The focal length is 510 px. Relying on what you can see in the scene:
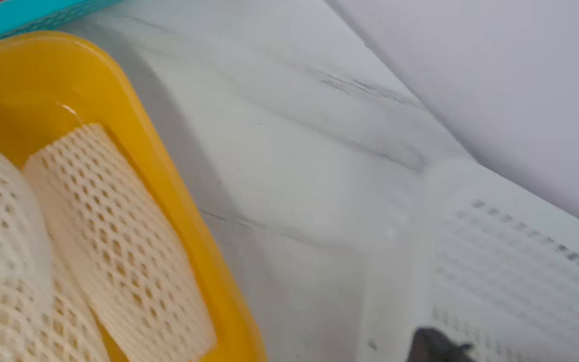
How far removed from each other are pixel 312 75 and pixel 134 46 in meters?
0.164

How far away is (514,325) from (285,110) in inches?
9.07

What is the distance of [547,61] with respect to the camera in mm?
465

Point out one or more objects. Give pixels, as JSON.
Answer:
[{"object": "yellow tray", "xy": [11, 50]}]

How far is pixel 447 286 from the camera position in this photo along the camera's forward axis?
0.446m

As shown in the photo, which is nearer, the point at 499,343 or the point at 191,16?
the point at 191,16

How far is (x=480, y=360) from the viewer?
45.6 centimetres

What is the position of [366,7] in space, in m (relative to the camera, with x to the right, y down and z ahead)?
(0.073, -0.162, 0.513)

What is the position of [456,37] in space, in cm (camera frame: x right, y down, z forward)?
(14.4, -12.4, 49.0)

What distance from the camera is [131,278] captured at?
27.2 centimetres

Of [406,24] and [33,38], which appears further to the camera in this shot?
[406,24]

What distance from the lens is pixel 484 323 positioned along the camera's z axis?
1.519 feet

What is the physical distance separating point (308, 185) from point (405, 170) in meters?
0.102

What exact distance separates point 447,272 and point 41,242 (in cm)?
31.1

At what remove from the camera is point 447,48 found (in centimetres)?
50.1

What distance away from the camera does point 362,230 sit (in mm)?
438

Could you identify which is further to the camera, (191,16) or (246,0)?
(246,0)

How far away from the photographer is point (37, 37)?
26.8 centimetres
